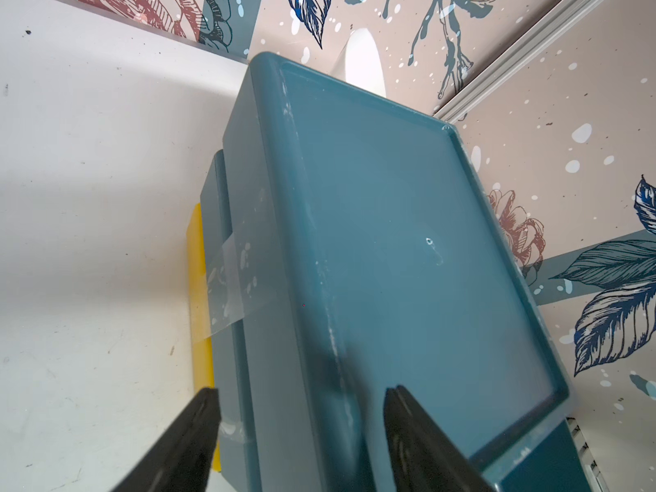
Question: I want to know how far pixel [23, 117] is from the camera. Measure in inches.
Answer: approximately 10.0 in

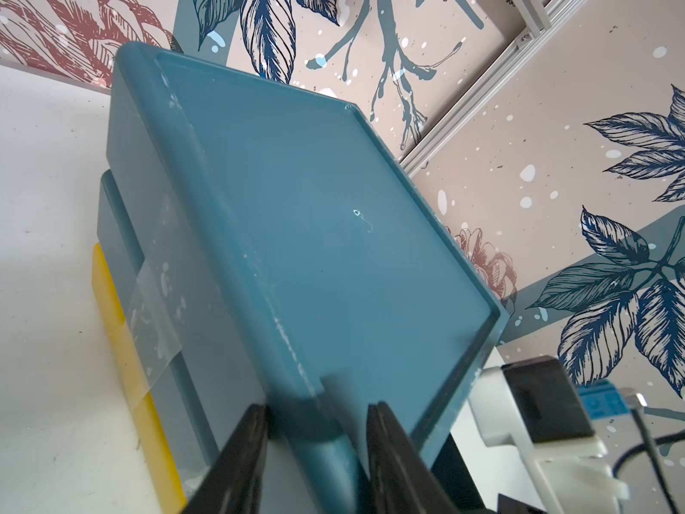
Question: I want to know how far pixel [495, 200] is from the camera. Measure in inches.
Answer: approximately 29.7 in

